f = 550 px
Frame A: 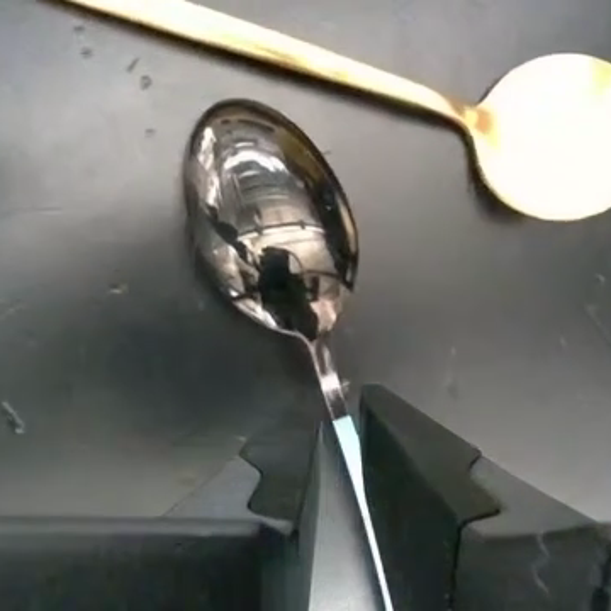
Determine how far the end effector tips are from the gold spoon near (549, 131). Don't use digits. three inches
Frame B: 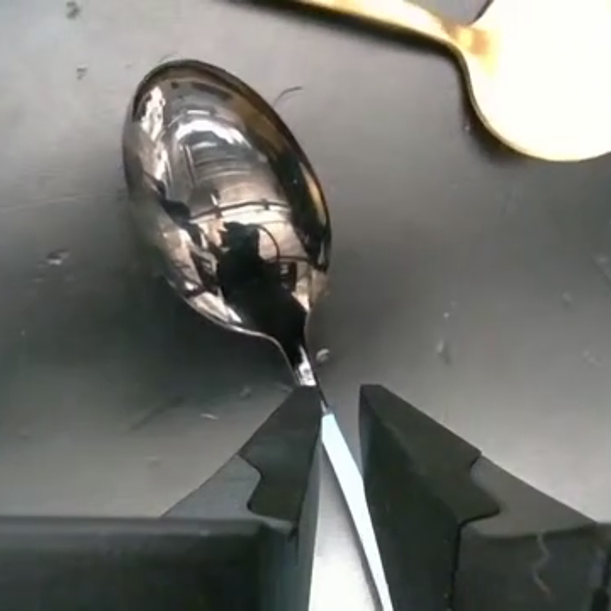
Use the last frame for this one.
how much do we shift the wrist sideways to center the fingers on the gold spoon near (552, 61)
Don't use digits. right by two inches
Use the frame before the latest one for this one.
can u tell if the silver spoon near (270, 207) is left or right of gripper left
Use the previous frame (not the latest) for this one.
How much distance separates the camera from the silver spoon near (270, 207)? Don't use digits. four inches
